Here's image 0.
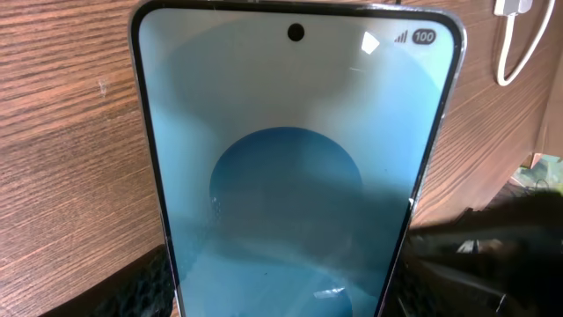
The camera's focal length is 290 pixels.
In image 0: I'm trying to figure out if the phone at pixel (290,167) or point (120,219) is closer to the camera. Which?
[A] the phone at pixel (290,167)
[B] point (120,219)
[A]
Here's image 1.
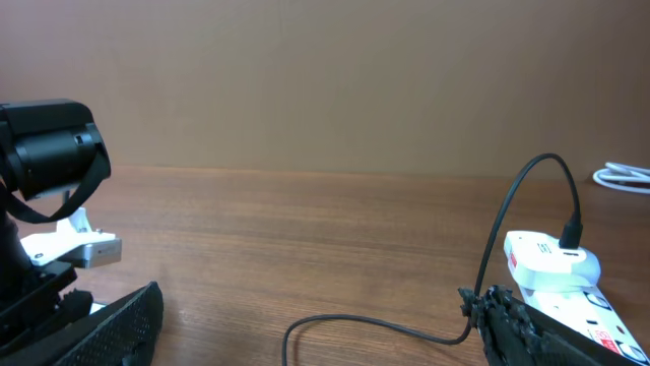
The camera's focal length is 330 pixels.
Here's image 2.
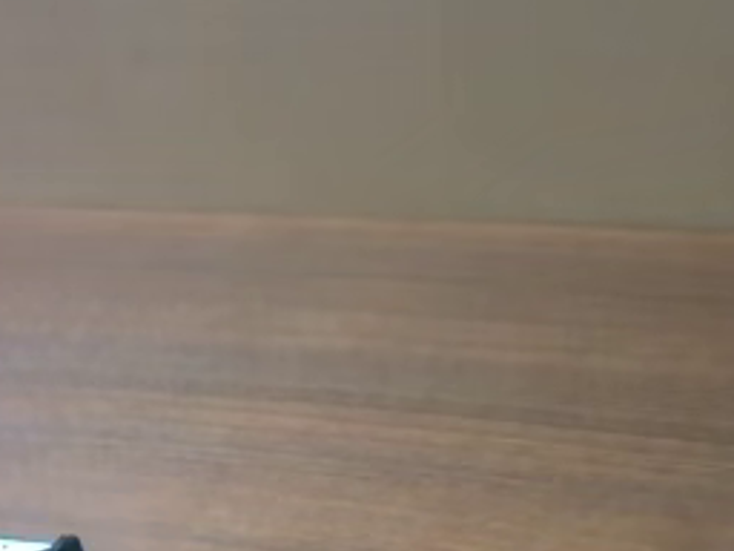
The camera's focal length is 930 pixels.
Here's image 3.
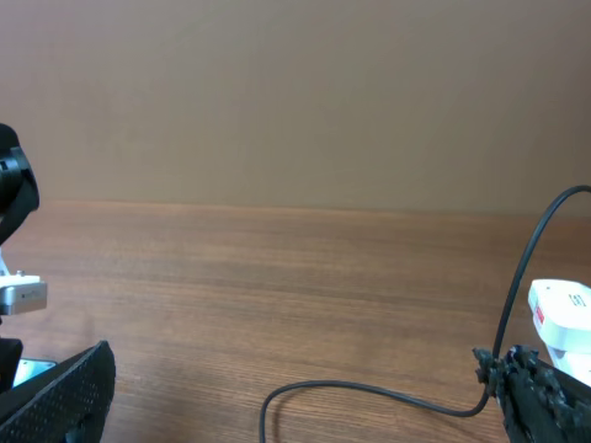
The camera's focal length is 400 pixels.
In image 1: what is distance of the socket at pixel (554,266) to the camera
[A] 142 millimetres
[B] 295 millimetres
[B]
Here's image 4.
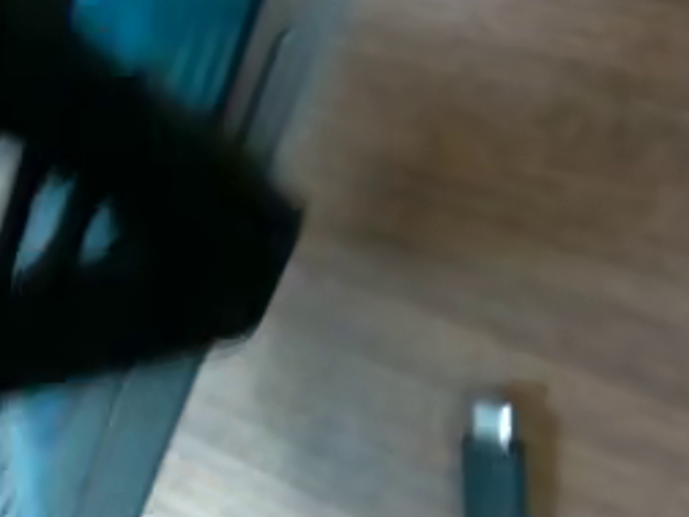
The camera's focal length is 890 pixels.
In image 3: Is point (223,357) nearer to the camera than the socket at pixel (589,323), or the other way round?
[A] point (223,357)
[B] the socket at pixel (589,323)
[B]
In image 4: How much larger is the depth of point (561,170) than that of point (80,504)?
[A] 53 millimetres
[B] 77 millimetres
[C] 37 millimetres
[B]
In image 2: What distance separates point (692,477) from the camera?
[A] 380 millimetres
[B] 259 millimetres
[A]
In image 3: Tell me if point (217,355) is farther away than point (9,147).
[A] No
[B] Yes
[B]
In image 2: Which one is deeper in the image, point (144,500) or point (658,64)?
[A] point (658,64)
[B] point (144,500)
[A]
